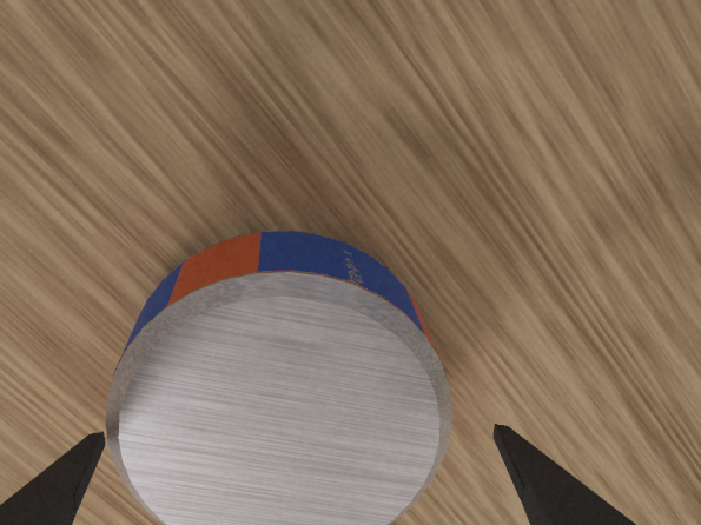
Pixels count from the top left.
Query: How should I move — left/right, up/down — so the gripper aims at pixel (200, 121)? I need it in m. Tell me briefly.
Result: 0.02 metres left and 0.07 metres up should do it.
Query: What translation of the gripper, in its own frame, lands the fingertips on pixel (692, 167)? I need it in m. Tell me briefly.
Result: It's 0.11 metres right, 0.06 metres up and 0.03 metres forward.
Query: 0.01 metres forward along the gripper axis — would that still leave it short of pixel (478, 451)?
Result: yes
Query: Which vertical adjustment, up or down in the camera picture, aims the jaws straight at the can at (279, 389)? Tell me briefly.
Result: Go up to aim at the can at (279, 389).
